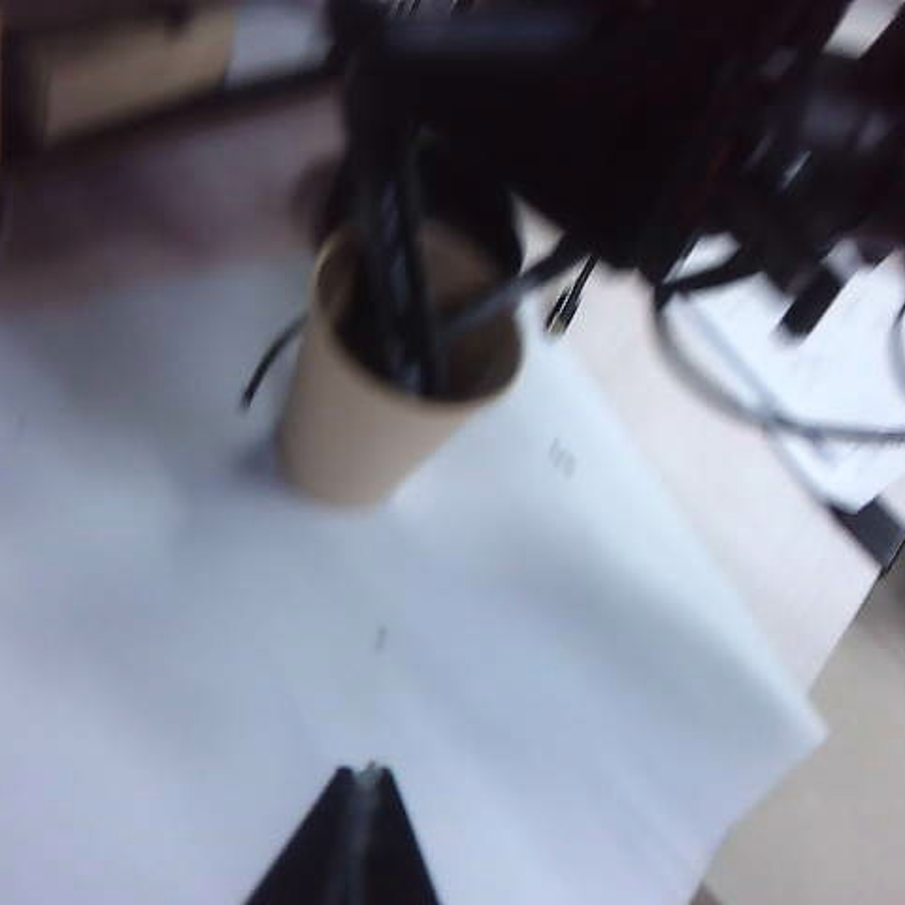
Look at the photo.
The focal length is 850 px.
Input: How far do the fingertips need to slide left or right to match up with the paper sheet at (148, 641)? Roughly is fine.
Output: left: 9 centimeters
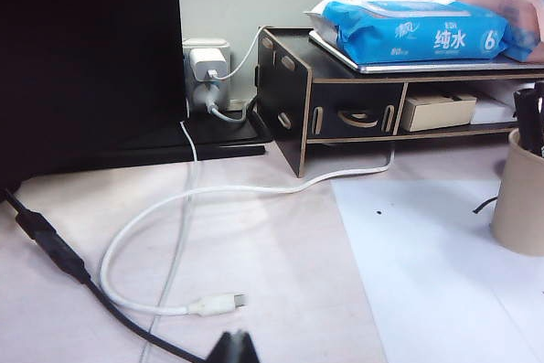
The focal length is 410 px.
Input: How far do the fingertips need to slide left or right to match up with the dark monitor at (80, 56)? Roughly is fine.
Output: left: 15 centimeters
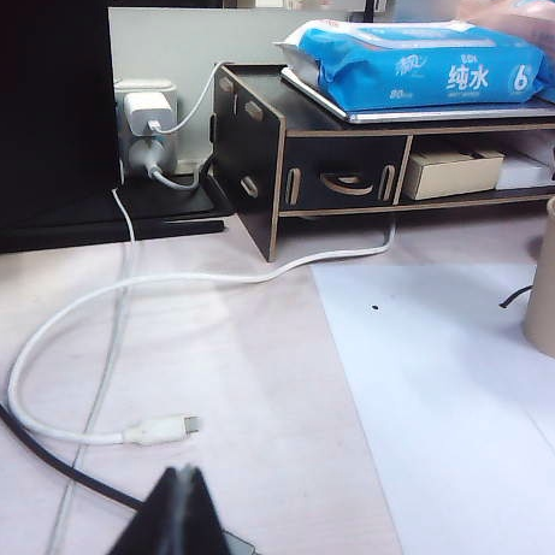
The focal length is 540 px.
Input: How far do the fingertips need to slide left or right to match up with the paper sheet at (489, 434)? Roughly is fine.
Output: right: 15 centimeters
